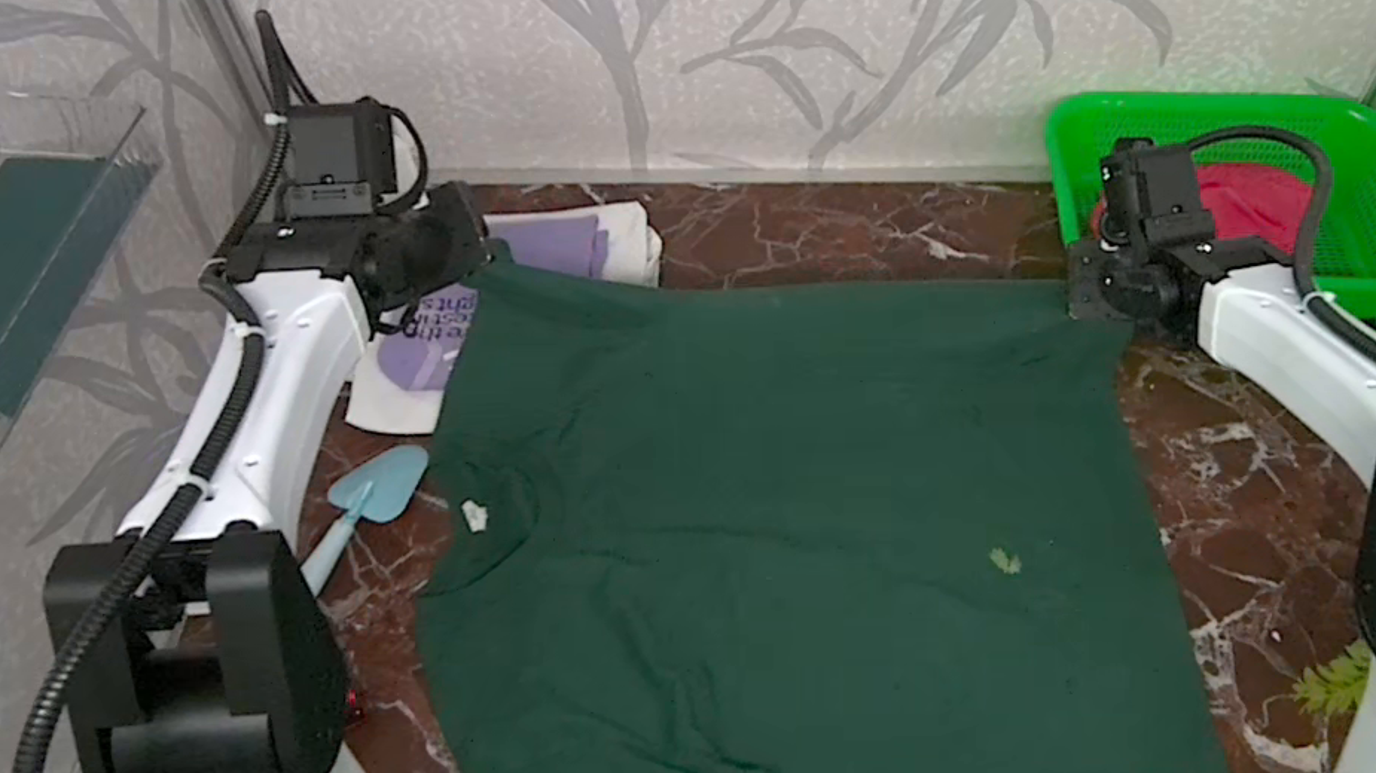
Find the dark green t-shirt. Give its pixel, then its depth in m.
(659, 645), 0.891 m
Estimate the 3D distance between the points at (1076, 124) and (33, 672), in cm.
107.2
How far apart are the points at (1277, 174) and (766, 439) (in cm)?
65.4
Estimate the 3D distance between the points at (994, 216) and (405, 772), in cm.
79.1
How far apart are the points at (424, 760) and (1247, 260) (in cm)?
70.2
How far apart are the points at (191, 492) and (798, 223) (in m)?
0.792
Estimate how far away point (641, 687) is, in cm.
87.0
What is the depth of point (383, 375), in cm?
102.4
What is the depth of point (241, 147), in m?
1.177
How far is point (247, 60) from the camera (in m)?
1.126
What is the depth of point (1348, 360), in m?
0.588
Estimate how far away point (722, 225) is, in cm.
120.5
